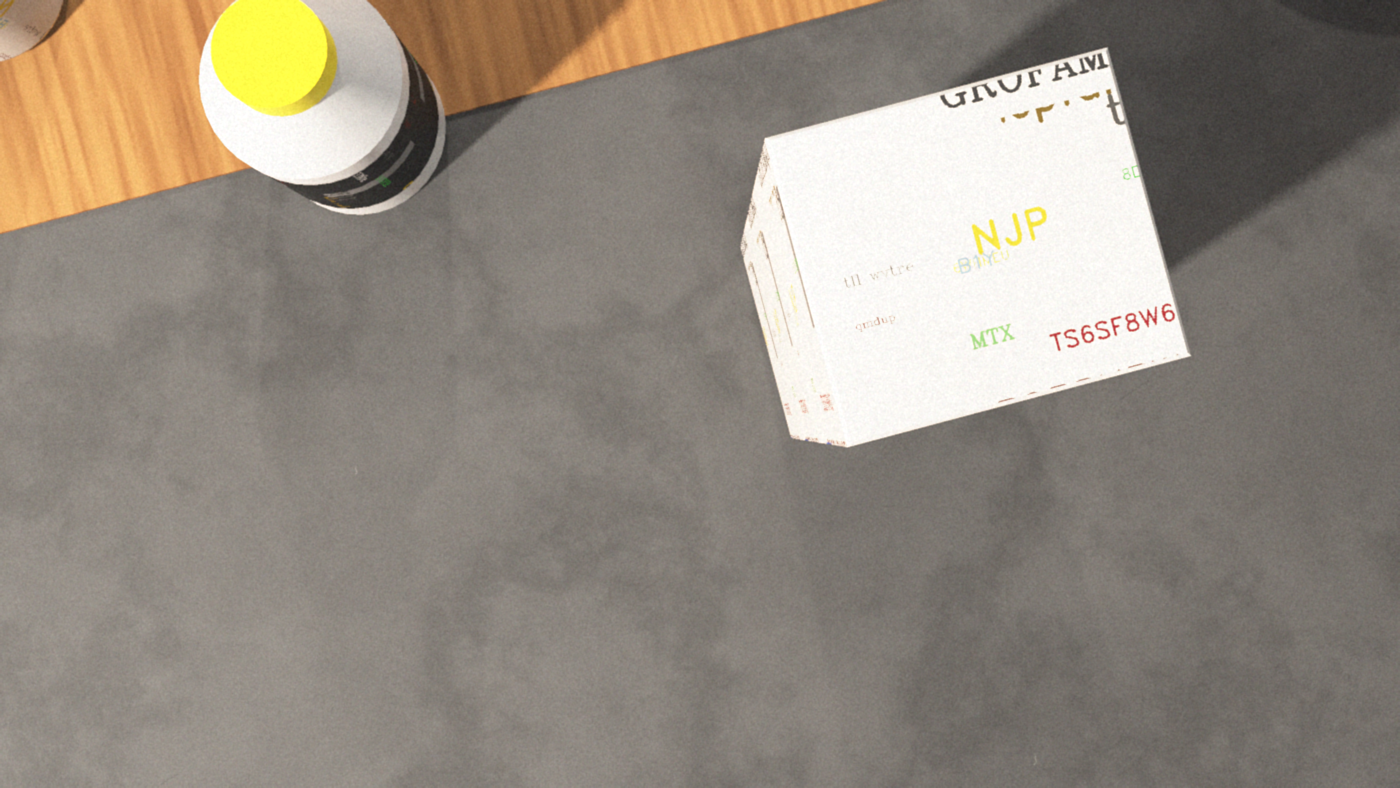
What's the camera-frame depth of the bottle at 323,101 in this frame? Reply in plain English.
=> The bottle at 323,101 sits 0.455 m from the camera.
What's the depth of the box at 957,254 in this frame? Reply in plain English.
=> The box at 957,254 sits 0.343 m from the camera.
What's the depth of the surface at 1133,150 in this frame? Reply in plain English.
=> The surface at 1133,150 sits 0.344 m from the camera.
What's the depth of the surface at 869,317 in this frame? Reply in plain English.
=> The surface at 869,317 sits 0.343 m from the camera.
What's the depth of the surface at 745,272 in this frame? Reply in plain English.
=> The surface at 745,272 sits 0.557 m from the camera.
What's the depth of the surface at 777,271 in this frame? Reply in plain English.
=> The surface at 777,271 sits 0.412 m from the camera.
